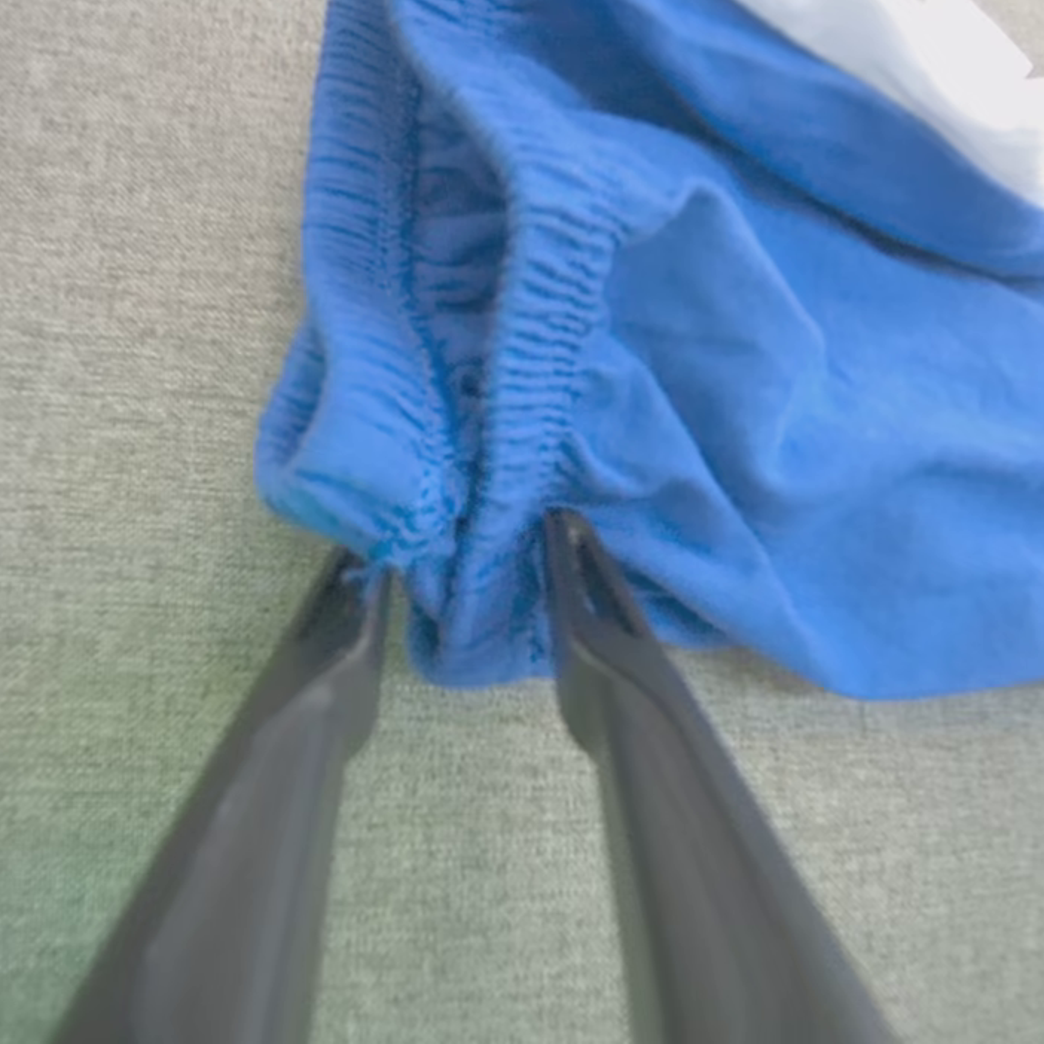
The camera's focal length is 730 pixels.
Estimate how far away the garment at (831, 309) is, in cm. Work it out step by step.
True span ≈ 10.7 cm
Edges: (821, 683), (839, 69)
Span in pixels = √((839 - 821)² + (683 - 69)²) = 614 px
Distance = focal length × true span / span in pixels = 730 × 10.7 / 614 = 12.7 cm
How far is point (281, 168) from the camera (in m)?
0.13
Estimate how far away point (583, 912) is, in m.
0.12
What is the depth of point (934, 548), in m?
0.13
